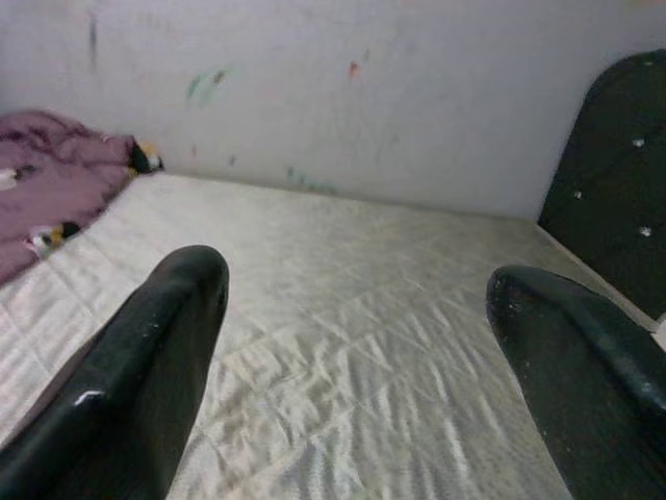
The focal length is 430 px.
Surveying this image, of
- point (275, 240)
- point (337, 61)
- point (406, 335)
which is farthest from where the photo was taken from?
point (337, 61)

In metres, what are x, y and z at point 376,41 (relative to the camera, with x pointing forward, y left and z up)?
(1.181, -0.114, 0.590)

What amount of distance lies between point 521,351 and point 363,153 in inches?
50.06

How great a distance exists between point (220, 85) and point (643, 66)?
3.758 ft

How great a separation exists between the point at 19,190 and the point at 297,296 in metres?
0.70

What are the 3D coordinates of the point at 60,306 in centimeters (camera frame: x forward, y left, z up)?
(67.8, 44.7, -9.3)

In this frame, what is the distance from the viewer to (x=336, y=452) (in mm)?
517

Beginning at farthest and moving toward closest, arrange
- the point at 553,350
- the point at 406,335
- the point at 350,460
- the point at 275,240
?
1. the point at 275,240
2. the point at 406,335
3. the point at 350,460
4. the point at 553,350

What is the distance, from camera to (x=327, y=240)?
1.05 m

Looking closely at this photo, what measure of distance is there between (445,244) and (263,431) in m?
0.78

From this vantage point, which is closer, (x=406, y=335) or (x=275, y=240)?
(x=406, y=335)

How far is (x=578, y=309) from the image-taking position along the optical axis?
7.2cm

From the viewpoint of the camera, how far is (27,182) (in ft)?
3.25

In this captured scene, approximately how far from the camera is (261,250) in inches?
37.33

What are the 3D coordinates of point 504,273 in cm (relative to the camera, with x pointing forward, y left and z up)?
(9.7, -3.9, -0.6)

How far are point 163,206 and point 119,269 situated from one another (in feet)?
1.02

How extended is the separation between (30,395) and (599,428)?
25.24 inches

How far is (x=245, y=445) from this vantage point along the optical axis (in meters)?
0.51

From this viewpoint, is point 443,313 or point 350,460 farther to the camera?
point 443,313

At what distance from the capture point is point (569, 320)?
71mm

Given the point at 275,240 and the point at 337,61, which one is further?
the point at 337,61

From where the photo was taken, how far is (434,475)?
20.04 inches

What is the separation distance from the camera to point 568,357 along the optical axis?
0.233 ft
